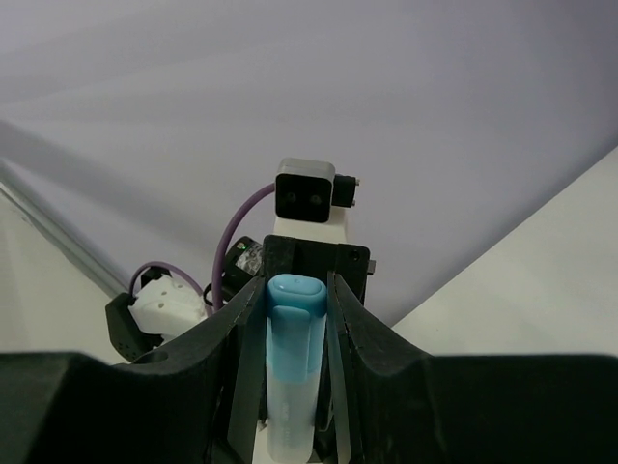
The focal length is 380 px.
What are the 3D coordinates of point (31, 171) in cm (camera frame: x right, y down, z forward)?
(-51.8, -11.7, 69.9)

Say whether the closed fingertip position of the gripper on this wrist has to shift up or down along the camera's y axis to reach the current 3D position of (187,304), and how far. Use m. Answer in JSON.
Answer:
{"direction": "down", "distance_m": 0.063}

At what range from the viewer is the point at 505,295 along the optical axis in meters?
0.55

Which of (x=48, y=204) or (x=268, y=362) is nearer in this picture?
(x=268, y=362)

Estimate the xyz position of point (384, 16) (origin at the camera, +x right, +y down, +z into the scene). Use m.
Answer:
(0.119, -0.350, 0.608)

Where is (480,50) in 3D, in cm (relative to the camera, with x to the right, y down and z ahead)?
(27.5, -29.8, 61.3)

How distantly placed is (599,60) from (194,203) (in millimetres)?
714

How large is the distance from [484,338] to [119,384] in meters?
0.55

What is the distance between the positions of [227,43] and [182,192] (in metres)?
0.27

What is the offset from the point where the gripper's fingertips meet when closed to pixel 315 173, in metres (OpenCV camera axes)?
(0.008, -0.062, 0.121)

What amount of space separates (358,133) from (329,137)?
0.05 m

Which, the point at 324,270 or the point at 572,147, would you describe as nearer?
the point at 324,270

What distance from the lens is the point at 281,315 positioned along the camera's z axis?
139mm

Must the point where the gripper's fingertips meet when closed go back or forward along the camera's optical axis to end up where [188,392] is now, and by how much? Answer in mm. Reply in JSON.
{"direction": "back", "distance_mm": 97}

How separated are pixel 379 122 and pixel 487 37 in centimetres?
21.1

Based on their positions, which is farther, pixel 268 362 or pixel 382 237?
pixel 382 237

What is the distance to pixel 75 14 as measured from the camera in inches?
23.91

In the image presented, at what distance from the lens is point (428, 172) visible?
2.217 ft

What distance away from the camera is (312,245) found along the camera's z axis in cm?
25.9

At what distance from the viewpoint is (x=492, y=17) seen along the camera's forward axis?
597mm

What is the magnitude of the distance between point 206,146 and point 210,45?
162 mm

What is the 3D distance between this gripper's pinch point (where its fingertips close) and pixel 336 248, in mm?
111

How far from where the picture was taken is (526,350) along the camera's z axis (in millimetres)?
445

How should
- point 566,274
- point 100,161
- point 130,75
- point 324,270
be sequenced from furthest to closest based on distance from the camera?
1. point 100,161
2. point 130,75
3. point 566,274
4. point 324,270

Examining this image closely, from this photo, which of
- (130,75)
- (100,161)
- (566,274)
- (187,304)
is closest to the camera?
(187,304)

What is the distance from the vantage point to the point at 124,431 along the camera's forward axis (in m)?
0.04

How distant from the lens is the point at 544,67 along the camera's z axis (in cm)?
61.2
